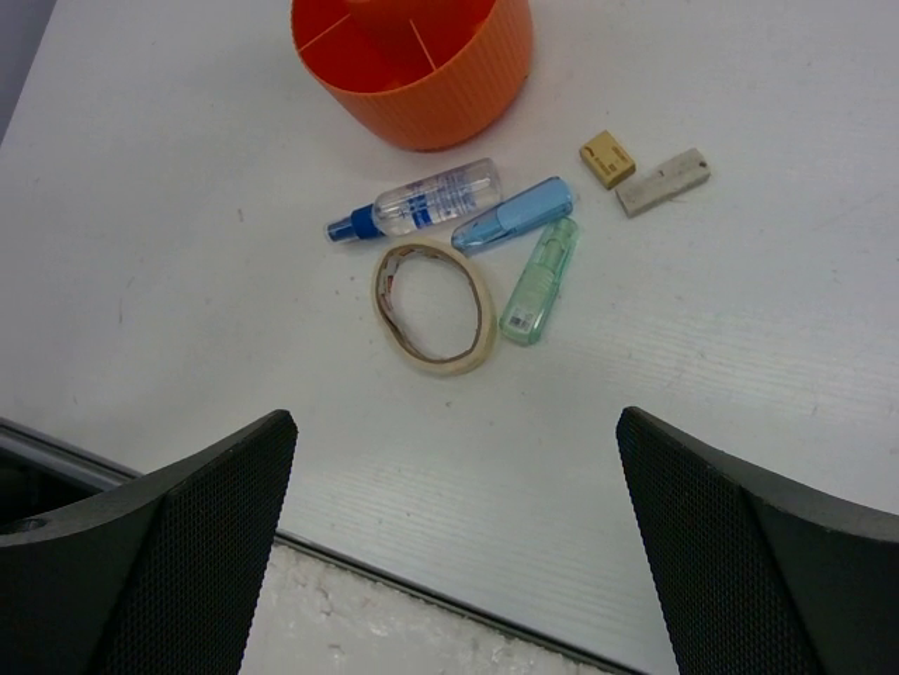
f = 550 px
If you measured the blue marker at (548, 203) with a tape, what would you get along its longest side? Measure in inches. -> 3.3 in end to end.
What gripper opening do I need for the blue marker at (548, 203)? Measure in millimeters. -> Around 24 mm, I'd say.
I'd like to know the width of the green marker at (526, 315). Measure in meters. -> I'd say 0.024 m.
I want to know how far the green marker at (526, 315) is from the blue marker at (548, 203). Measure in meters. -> Around 0.076 m, point to point.
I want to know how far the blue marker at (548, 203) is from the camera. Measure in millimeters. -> It's 359 mm away.
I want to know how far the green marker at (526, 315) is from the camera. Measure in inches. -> Approximately 13.7 in.
